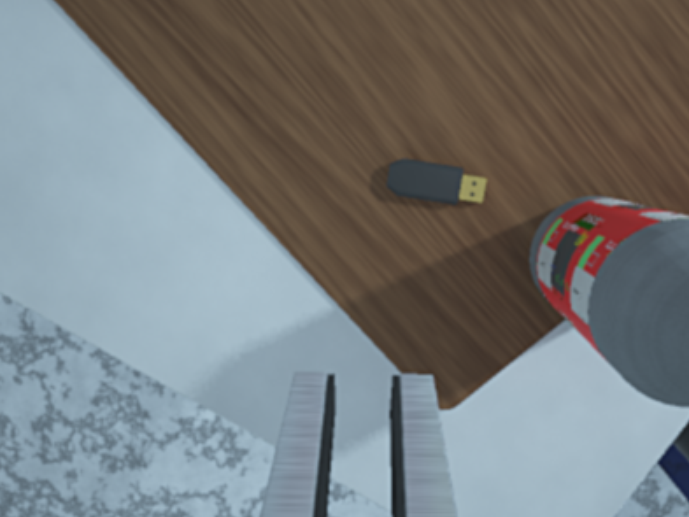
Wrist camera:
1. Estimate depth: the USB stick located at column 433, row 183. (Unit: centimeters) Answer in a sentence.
Along the camera's viewing axis, the USB stick located at column 433, row 183 is 25.9 centimetres out.
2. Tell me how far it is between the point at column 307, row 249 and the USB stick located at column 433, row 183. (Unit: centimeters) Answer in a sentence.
Measured point to point, the point at column 307, row 249 and the USB stick located at column 433, row 183 are 7.2 centimetres apart.
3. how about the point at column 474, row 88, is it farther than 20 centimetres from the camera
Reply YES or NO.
YES
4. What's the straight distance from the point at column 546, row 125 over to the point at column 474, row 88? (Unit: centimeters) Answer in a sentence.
The actual distance between the point at column 546, row 125 and the point at column 474, row 88 is close to 3.9 centimetres.
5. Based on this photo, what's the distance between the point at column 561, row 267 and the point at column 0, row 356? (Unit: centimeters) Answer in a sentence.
A straight line from the point at column 561, row 267 to the point at column 0, row 356 would be 121.4 centimetres long.
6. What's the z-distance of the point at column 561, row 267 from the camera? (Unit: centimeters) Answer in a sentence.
From the viewpoint of this photo, the point at column 561, row 267 is 21.6 centimetres away.
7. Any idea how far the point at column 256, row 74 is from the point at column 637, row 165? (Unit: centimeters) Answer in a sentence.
A straight line from the point at column 256, row 74 to the point at column 637, row 165 would be 19.0 centimetres long.
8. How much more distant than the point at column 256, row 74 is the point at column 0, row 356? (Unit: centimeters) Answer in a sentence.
The range offset of the point at column 0, row 356 beyond the point at column 256, row 74 is 87.5 centimetres.
